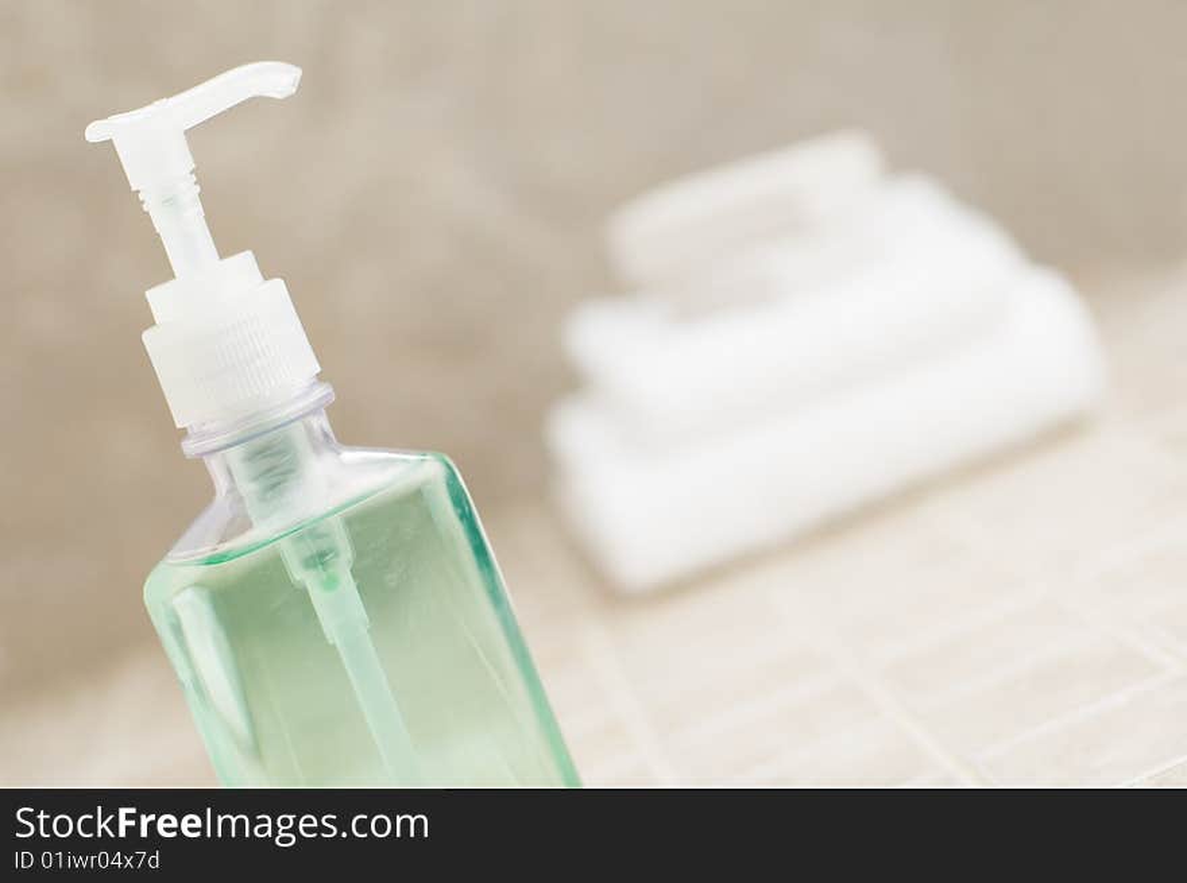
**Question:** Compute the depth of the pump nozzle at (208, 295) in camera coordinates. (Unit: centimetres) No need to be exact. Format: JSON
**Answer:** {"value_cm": 45}

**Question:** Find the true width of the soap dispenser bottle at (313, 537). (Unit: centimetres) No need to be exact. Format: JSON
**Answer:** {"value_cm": 8}

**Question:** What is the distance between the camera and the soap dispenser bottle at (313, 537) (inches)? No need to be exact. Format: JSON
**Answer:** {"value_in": 18}

